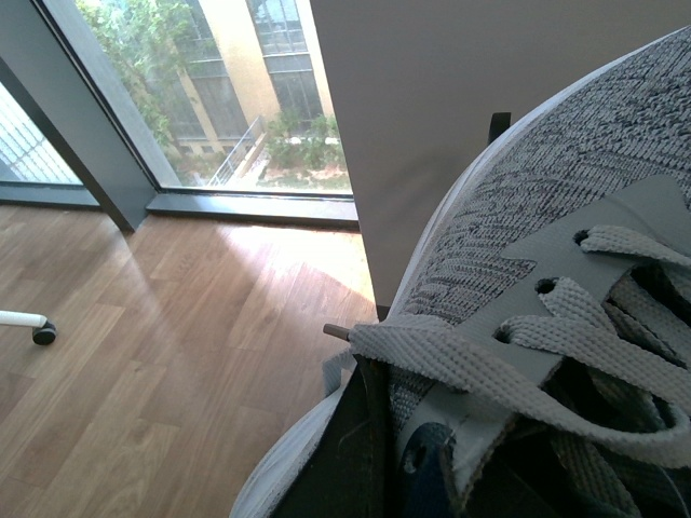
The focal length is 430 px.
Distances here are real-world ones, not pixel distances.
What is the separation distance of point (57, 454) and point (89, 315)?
1.374 ft

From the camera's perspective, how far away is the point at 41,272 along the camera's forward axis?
1441 mm

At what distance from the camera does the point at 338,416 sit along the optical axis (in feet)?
0.233

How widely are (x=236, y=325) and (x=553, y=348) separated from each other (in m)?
1.118

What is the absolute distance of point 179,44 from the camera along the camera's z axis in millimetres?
1140

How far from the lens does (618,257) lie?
0.267 ft

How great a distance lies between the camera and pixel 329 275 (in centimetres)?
120.1

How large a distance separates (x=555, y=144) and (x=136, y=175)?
5.500ft

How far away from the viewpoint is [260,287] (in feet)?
3.995

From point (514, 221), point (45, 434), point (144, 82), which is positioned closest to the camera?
point (514, 221)

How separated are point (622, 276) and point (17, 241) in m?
1.987

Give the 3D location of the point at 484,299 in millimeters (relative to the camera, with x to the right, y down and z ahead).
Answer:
(27, 7, 85)

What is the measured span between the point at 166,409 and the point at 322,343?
1.277 feet

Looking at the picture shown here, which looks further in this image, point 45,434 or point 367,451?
point 45,434

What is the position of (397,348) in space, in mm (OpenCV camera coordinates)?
(9, 15, 76)

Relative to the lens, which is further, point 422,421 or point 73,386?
point 73,386

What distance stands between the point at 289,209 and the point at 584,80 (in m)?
1.293

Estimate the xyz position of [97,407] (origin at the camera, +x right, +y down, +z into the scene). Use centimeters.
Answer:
(-59.6, 34.2, 102.8)

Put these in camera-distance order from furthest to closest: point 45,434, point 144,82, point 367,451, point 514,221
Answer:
point 144,82
point 45,434
point 514,221
point 367,451

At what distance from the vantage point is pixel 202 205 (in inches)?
58.66

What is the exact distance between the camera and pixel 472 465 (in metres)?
0.062

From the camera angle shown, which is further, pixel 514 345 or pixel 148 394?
pixel 148 394

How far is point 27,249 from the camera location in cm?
154.7
